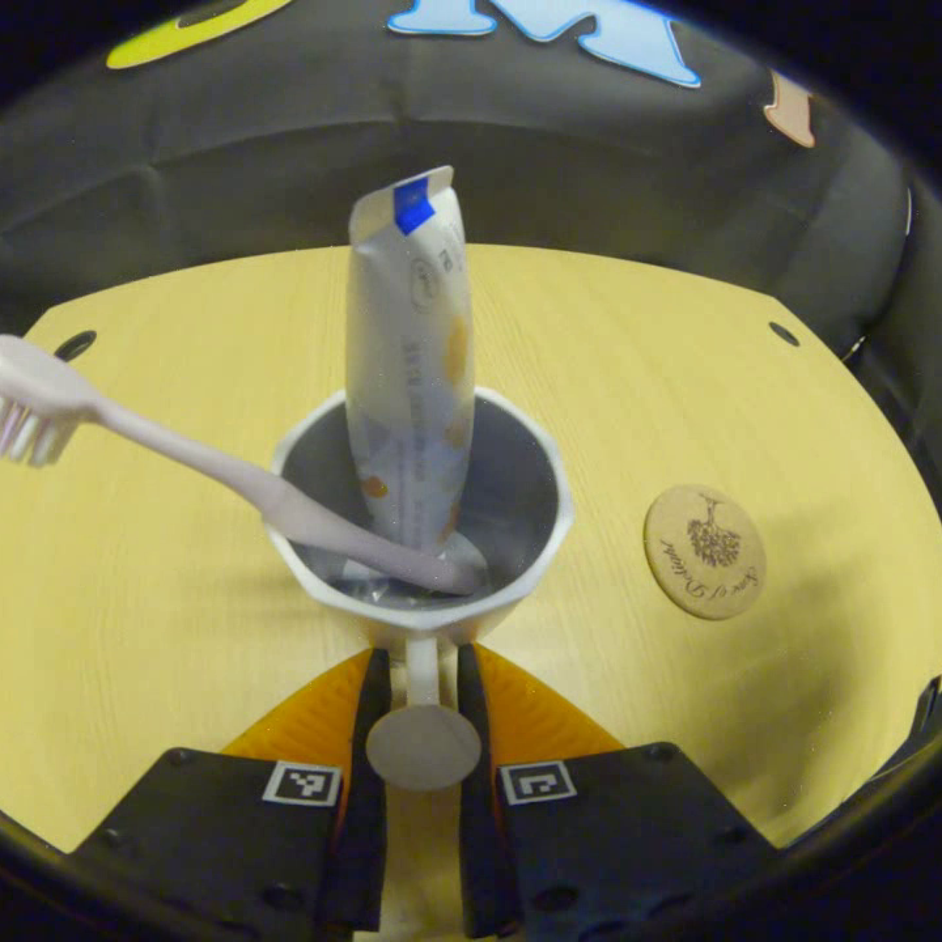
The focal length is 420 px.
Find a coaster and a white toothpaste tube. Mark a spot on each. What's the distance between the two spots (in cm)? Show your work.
Coaster: at (704, 551), depth ≈ 21.8 cm
White toothpaste tube: at (407, 272), depth ≈ 7.9 cm
Difference in the image plane ≈ 21.2 cm
Depth difference = 21.8 − 7.9 = 13.9 cm
Total distance = √(difference in the image plane² + depth difference²) = √(21.2² + 13.9²) = 25.4 cm
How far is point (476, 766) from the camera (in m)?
0.074
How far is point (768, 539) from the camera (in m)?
0.227
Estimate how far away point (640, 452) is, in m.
0.271
